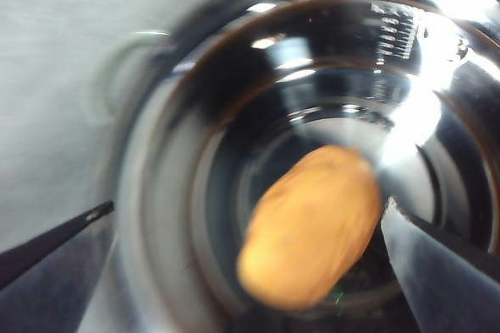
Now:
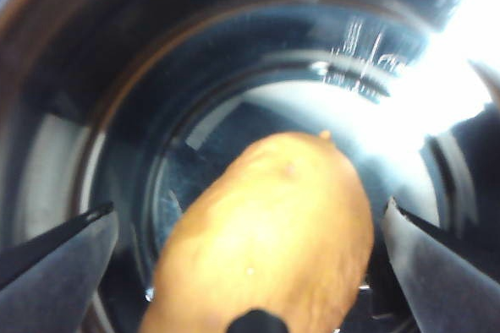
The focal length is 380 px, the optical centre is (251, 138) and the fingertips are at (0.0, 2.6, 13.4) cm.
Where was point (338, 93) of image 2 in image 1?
[363, 124]
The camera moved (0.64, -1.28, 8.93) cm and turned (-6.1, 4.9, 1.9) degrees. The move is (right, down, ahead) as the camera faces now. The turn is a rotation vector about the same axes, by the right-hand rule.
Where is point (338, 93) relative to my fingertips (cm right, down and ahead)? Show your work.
Same point in image 1: (363, 124)
Lens distortion: too large to triangulate
Depth ≈ 18.8 cm
Right of the camera = (x − centre x) × depth / focal length = (338 − 251) × 18.8 / 380 = 4.3 cm
Down from the camera = (y − centre y) × depth / focal length = (93 − 138) × 18.8 / 380 = -2.2 cm
From the fingertips = (right, down, depth) − fingertips = (4.3, -2.2, 18.8) − (0.0, 2.6, 13.4) = (4.3, -4.8, 5.4) cm
Between the fingers? no
